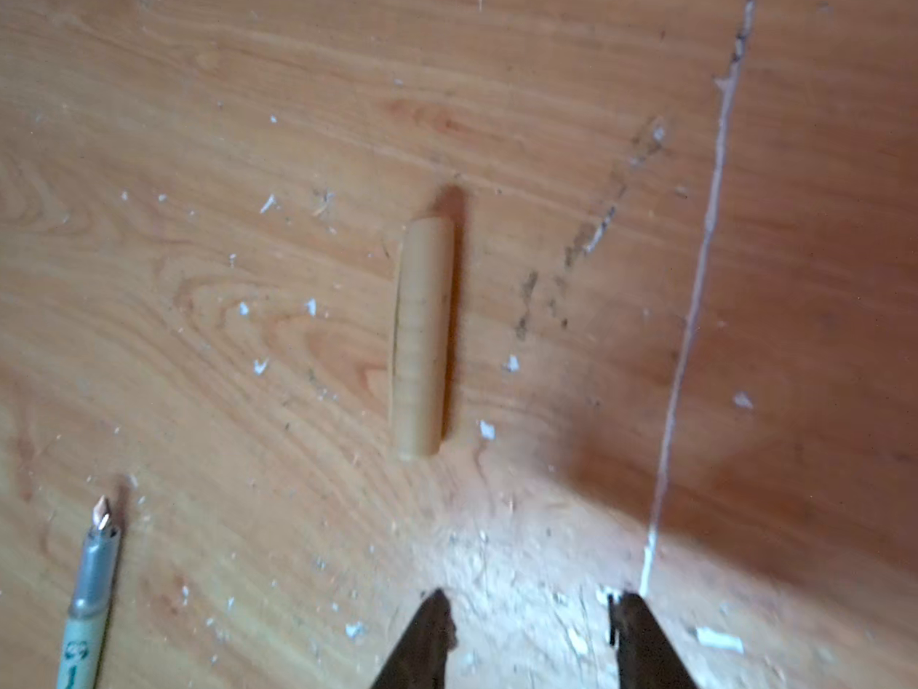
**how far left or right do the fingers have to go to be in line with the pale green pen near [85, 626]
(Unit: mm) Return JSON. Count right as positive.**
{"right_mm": -163}

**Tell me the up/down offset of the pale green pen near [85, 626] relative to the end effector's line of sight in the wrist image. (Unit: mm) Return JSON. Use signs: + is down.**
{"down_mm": 82}

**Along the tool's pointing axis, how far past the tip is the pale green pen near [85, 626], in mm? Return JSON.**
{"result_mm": 57}

